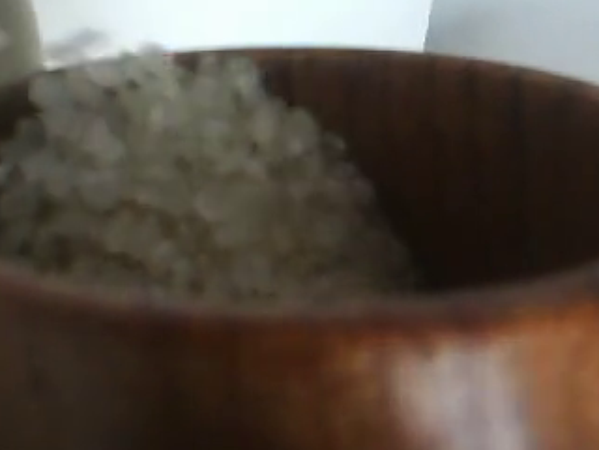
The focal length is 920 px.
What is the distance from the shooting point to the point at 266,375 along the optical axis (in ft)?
0.181

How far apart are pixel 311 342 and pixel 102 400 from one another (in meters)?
0.013

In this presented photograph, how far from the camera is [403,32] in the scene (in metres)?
0.409

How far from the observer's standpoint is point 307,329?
0.179 feet

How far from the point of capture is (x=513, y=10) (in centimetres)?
46.7

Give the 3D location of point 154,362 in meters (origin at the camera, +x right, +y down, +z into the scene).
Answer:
(-0.009, 0.008, 0.055)

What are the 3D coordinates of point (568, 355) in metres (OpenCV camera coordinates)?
(0.017, 0.008, 0.060)

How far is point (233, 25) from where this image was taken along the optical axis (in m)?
0.282

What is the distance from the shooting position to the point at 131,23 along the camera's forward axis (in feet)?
0.780

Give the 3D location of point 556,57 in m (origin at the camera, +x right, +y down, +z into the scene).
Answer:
(0.125, -0.082, 0.449)

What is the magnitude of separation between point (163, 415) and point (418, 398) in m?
0.015

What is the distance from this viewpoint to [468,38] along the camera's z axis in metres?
0.475

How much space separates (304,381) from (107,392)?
12 mm

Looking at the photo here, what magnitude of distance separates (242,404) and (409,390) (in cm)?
1.0

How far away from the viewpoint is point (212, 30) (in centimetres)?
27.1

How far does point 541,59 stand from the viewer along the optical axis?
1.486 ft
